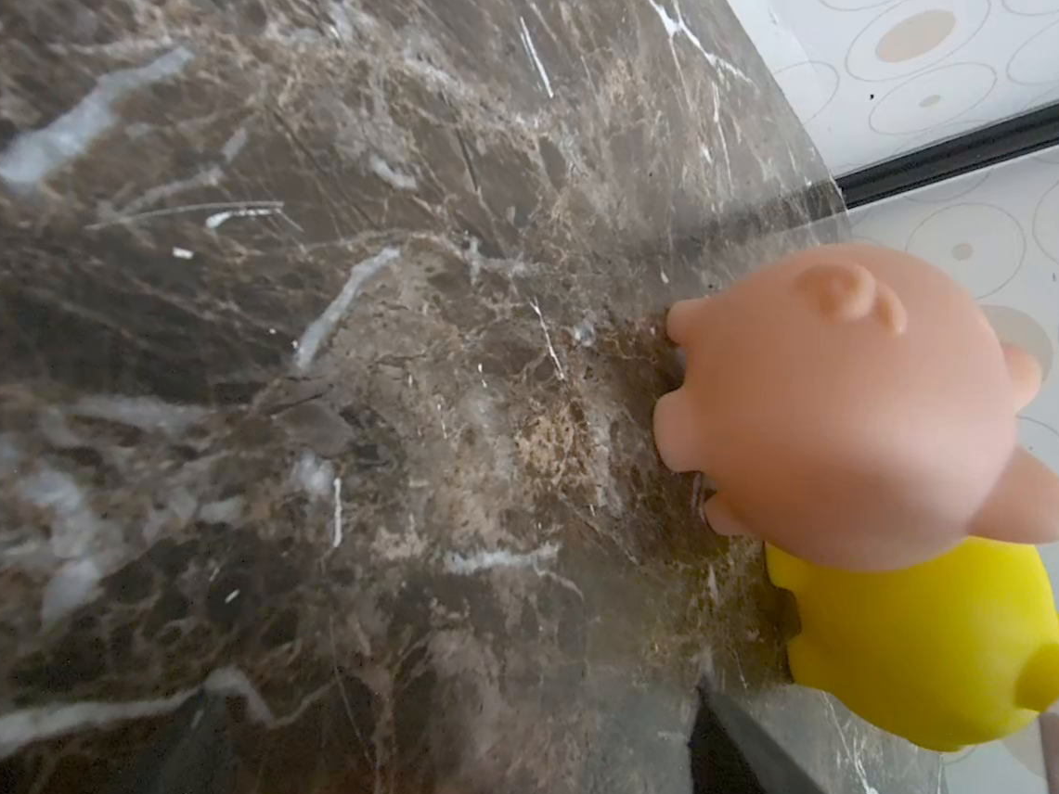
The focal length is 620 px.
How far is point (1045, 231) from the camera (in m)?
0.645
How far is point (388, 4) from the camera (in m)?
0.161
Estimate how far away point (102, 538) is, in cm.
9.2
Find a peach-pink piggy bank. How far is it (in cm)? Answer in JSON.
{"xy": [856, 390], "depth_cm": 19.2}
